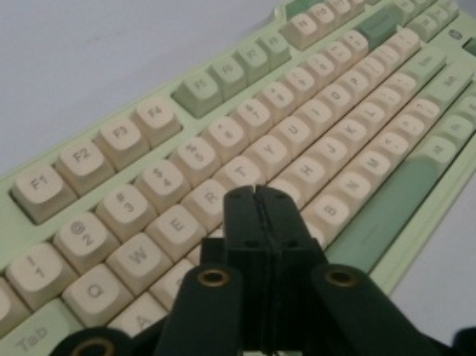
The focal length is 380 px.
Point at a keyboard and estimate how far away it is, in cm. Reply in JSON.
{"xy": [350, 110], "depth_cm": 19.8}
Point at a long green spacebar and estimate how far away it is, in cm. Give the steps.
Position in the image: (360, 245)
Opposite edges: (370, 201), (402, 228)
Size in pixels = √((402 - 370)² + (228 - 201)²) = 42 px
True size ≈ 1.7 cm
Distance = focal length · true size / size in pixels = 380 · 1.7 / 42 = 15.4 cm
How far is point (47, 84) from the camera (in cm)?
21.5
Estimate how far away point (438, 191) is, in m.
0.175
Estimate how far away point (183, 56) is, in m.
0.244
